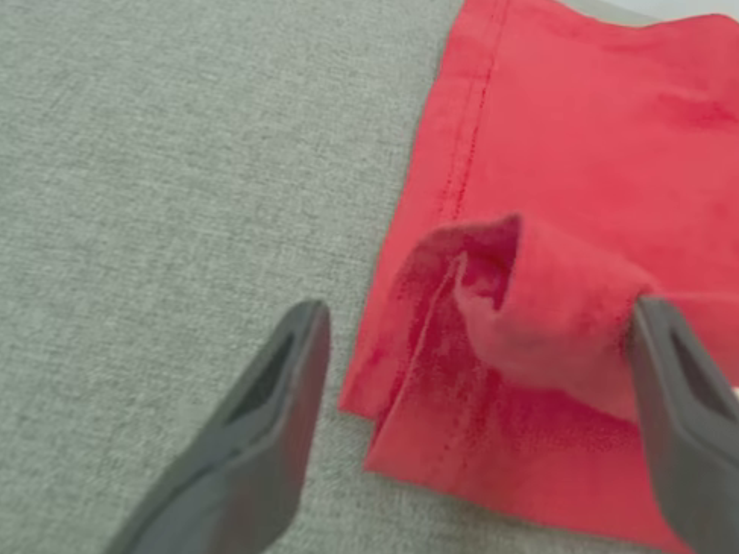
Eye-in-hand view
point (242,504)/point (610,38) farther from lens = Point (610,38)
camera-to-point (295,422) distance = 93 mm
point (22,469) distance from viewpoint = 147 mm
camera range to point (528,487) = 151 mm
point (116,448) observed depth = 153 mm
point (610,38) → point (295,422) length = 261 mm
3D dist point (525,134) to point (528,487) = 129 mm
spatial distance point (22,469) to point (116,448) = 17 mm
